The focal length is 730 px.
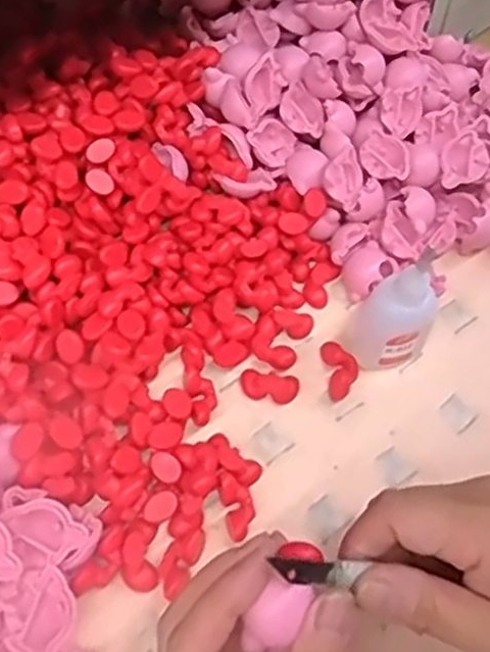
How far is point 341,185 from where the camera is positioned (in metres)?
0.41

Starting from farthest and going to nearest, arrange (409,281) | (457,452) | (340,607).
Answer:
(457,452), (409,281), (340,607)

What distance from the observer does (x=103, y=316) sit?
1.257ft

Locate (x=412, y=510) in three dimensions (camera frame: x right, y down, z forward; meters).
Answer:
(0.065, 0.068, 0.296)

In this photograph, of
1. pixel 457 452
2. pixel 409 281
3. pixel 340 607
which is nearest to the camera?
pixel 340 607

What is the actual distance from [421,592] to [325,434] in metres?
0.12

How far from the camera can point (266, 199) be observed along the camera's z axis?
0.43 meters

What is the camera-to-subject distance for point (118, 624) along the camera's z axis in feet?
1.18

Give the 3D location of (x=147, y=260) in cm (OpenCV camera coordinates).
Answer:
(-5.2, -3.6, 39.4)

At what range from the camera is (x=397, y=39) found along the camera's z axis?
1.416 ft

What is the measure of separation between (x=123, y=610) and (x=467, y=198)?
290 mm

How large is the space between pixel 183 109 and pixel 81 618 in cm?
26.4

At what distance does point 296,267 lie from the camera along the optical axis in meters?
0.43

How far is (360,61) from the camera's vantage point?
0.43 meters

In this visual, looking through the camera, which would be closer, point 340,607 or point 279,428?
point 340,607

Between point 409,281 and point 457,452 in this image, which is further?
point 457,452

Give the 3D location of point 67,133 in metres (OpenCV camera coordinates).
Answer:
(-0.097, -0.106, 0.394)

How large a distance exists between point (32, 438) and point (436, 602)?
7.64 inches

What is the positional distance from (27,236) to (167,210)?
0.08 m

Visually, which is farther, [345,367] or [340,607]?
[345,367]

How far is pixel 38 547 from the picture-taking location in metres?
0.35

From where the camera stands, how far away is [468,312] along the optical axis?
43.5 cm

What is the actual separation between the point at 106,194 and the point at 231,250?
0.08m
